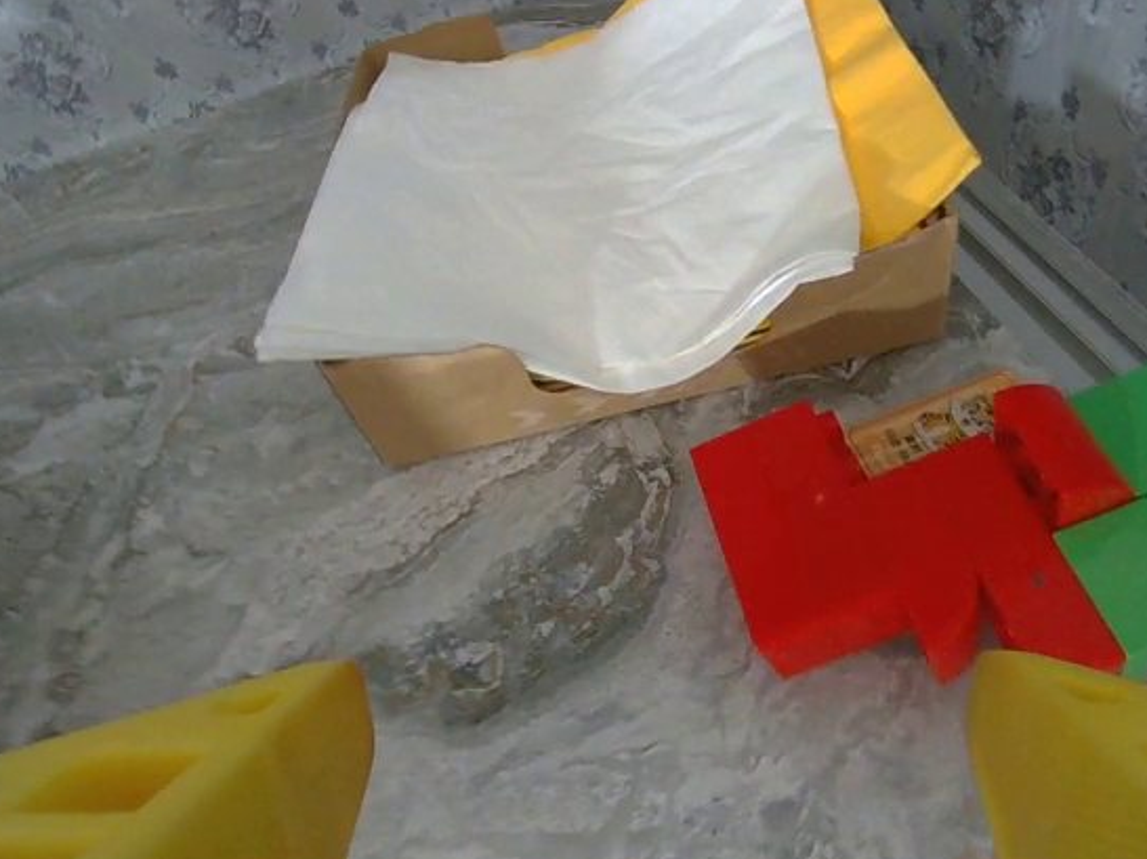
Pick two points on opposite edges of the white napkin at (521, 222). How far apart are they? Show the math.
True span ≈ 20.3 cm
Edges: (268, 313), (832, 113)
Apparent span = √((832 − 268)² + (313 − 113)²) = 598 px
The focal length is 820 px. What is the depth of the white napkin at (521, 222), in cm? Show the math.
Depth = focal length × true span ÷ apparent span = 820 × 20.3 ÷ 598 = 27.8 cm
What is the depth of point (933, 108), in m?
0.269
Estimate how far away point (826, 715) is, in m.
0.222
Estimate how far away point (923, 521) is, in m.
0.207
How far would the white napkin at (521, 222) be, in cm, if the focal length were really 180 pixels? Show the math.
Depth = focal length × true span ÷ apparent span = 180 × 20.3 ÷ 598 = 6.1 cm
